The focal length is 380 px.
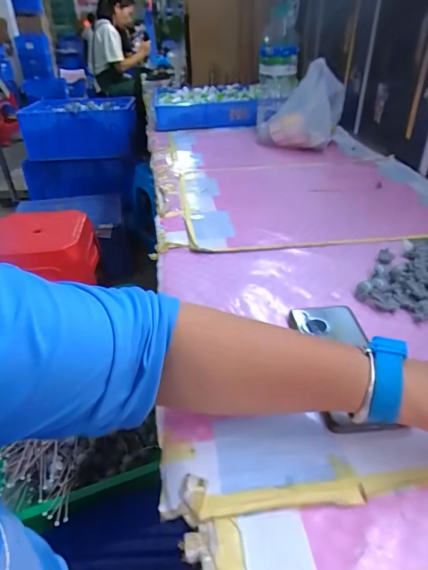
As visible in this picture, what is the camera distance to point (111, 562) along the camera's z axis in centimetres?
62.9

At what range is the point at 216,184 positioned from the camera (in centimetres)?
85.6

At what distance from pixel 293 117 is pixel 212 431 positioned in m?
0.894

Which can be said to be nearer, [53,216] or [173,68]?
[53,216]

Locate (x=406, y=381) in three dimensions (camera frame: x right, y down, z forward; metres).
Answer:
(0.147, 0.073, 0.291)

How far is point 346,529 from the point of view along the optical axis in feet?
0.912

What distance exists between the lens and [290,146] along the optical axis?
1.011 meters

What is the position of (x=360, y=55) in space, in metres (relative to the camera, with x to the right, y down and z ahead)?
(0.401, -0.627, 1.043)

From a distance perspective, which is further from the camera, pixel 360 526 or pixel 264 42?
pixel 264 42

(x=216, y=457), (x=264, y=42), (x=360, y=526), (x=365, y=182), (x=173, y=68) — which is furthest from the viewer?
(x=173, y=68)

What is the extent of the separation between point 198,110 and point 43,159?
3.479 ft

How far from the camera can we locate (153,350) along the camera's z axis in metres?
0.289

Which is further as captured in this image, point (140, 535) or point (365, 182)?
point (365, 182)

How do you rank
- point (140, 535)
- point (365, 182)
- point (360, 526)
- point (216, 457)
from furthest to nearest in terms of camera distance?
point (365, 182) → point (140, 535) → point (216, 457) → point (360, 526)

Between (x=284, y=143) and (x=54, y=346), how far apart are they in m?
0.969

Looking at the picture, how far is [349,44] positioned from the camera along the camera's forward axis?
106.3 cm

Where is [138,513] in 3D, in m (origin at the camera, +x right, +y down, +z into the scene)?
(-0.133, 0.405, 0.675)

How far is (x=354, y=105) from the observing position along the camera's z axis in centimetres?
115.5

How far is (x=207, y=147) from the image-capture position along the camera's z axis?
112.0cm

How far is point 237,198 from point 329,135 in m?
0.397

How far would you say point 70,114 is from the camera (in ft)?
5.760

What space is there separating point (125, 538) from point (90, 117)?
173.7cm

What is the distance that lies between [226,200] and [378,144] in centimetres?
51.4
